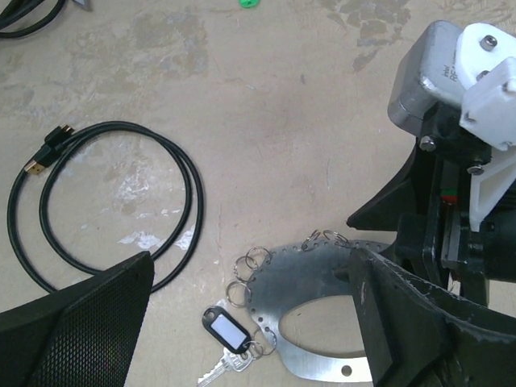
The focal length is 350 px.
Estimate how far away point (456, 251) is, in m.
0.148
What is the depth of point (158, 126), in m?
0.337
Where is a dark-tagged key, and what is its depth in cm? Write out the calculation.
Pixel: (220, 324)
Edge pixels: (206, 310), (247, 349)
Apparent span = √((247 − 206)² + (349 − 310)²) = 57 px
Real span ≈ 4.9 cm
Depth = focal length × real span ÷ apparent span = 350 × 4.9 ÷ 57 = 30.1 cm
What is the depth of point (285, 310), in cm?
30.5
